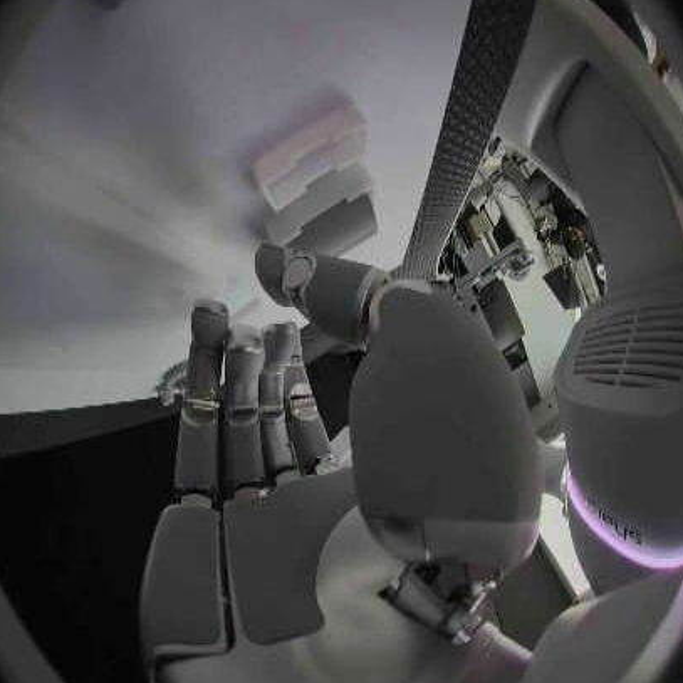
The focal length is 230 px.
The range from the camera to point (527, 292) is 249.5 centimeters.
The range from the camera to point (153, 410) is 28.0 centimeters.
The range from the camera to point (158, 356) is 16.9 centimeters.
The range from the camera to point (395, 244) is 25.9 centimeters.
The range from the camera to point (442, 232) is 32.5 centimeters.
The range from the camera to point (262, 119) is 7.1 centimeters.
